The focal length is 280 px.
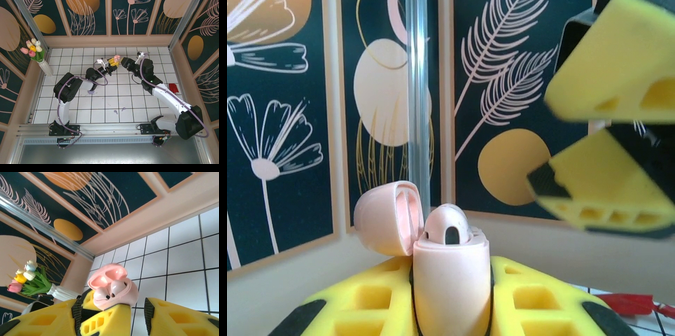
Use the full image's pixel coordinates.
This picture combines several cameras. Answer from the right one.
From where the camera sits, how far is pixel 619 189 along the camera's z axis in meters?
0.127

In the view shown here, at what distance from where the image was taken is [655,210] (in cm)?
12.0

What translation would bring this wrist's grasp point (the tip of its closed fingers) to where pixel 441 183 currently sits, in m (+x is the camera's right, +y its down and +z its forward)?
(-0.021, 0.002, 0.651)

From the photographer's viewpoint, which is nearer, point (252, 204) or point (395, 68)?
point (252, 204)

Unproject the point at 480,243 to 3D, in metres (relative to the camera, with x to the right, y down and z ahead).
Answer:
(0.008, 0.020, 0.074)

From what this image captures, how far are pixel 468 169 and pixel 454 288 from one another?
639 mm

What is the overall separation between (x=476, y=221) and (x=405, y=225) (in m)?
0.637

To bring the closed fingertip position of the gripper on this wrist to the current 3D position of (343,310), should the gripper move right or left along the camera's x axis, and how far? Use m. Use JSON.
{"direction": "left", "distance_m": 0.027}

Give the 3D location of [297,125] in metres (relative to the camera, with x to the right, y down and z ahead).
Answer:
(-0.253, -0.074, 0.456)

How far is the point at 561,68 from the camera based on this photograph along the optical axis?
3.54 inches

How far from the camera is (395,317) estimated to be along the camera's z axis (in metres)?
0.063

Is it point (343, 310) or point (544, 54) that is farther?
point (544, 54)

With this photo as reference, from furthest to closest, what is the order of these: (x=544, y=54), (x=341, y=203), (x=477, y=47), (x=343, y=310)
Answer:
(x=477, y=47)
(x=544, y=54)
(x=341, y=203)
(x=343, y=310)

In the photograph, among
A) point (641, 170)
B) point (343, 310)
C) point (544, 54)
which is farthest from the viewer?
point (544, 54)

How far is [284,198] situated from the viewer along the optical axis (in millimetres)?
440

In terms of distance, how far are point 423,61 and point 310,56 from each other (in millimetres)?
315

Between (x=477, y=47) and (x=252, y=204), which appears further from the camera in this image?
(x=477, y=47)

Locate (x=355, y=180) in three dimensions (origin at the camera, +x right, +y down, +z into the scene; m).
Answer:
(-0.196, 0.022, 0.574)

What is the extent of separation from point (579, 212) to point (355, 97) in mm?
530

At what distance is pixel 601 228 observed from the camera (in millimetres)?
135

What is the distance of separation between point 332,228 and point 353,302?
50.1 cm

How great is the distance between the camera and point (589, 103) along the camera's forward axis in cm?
8.1

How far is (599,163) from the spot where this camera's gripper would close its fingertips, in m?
0.092

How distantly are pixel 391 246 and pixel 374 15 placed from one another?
0.650 metres

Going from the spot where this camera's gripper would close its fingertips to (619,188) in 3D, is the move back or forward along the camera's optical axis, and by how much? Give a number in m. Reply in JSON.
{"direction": "forward", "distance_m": 0.033}

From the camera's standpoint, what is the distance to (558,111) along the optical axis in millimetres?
88

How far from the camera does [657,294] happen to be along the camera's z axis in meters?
0.526
